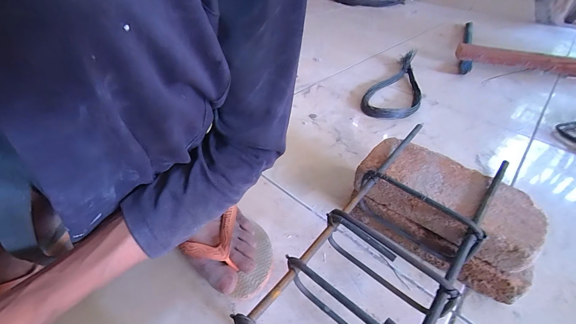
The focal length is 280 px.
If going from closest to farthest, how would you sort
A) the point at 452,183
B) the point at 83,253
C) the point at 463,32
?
the point at 83,253, the point at 452,183, the point at 463,32

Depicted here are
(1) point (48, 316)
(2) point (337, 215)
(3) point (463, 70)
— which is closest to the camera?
(1) point (48, 316)

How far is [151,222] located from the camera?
9.19 inches

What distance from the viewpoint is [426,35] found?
1.170 metres

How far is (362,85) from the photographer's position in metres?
0.775

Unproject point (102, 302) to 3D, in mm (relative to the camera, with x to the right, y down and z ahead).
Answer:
(-211, 160, 317)

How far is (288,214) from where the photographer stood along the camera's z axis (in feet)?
1.439

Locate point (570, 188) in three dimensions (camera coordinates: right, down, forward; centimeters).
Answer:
(66.5, 6.3, 65.5)

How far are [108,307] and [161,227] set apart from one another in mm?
164

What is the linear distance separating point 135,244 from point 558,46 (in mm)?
1477

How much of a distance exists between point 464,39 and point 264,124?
3.556 ft

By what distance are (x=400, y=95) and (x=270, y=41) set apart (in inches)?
24.14

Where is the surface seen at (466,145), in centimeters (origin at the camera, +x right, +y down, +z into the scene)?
(37.6, -3.5, 58.5)

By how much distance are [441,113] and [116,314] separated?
73.8 centimetres

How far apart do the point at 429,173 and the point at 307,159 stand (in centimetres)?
22.2

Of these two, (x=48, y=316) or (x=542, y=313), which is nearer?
(x=48, y=316)

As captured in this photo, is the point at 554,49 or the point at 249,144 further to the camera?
the point at 554,49

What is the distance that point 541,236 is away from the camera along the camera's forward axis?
11.60 inches

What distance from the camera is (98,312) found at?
310 mm

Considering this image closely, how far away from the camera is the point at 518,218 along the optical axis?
1.045ft

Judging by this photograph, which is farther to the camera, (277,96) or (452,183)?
(452,183)

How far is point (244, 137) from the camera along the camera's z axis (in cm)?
24.9

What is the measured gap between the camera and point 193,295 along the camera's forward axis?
0.334 meters
